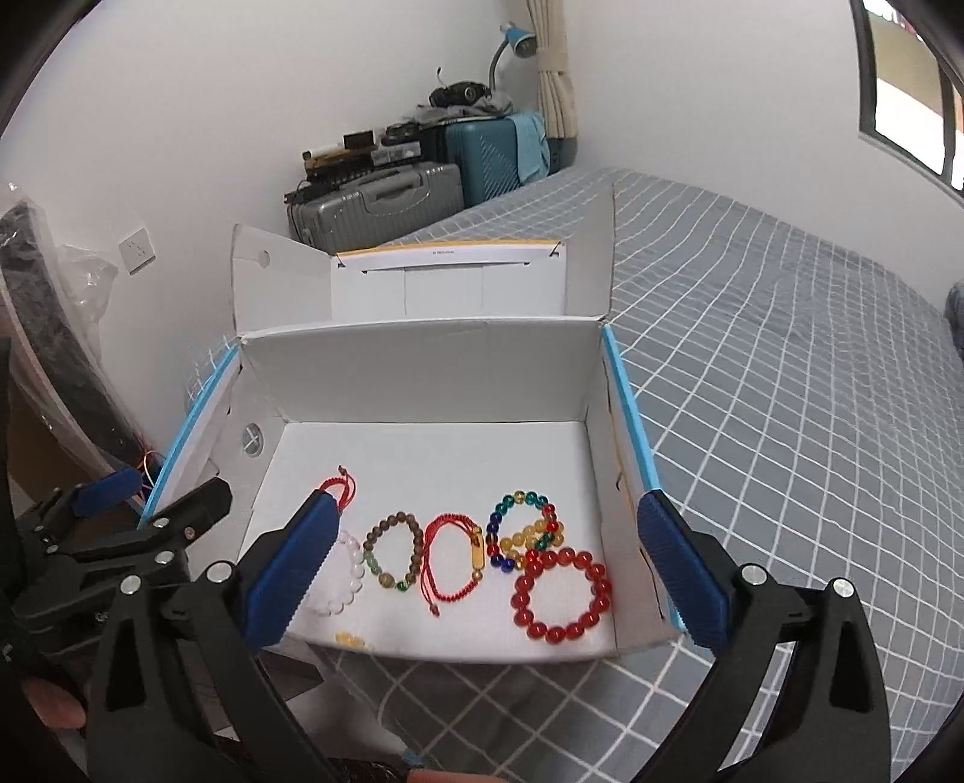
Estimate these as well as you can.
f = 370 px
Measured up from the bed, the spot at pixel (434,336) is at 10.8 cm.
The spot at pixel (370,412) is 1.9 cm above the bed.
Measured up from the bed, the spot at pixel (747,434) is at 0.0 cm.
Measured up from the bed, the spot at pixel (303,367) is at 8.2 cm.
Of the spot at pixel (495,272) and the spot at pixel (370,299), the spot at pixel (495,272) is higher.
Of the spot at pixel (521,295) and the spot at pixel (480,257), the spot at pixel (521,295) is lower.
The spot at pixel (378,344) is 10.3 cm above the bed.
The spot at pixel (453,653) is 0.0 cm above the bed.
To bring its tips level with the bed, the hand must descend 16.0 cm.
